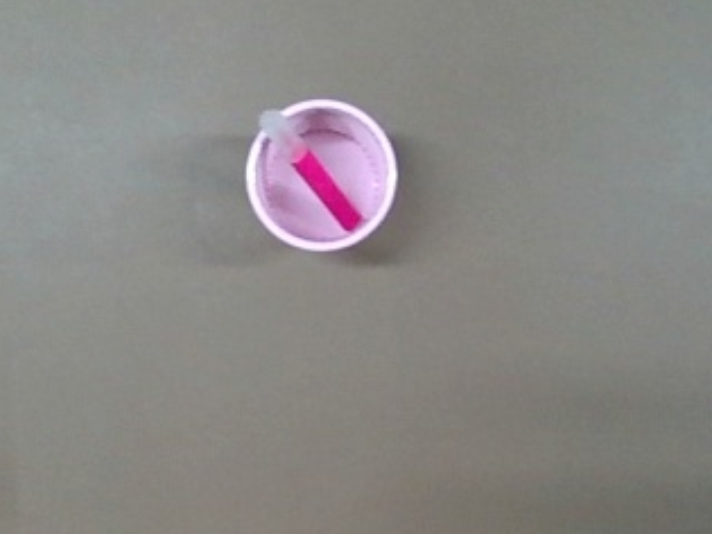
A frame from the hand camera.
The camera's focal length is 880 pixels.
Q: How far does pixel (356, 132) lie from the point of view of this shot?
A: 23.0 in.
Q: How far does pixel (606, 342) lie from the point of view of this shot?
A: 25.4 in.
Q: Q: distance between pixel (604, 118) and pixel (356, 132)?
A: 7.3 in.
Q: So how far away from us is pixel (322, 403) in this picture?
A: 25.1 in.
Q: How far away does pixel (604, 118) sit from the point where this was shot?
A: 25.2 in.
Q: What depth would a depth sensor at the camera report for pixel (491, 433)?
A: 25.3 in.
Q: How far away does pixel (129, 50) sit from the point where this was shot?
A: 24.7 in.
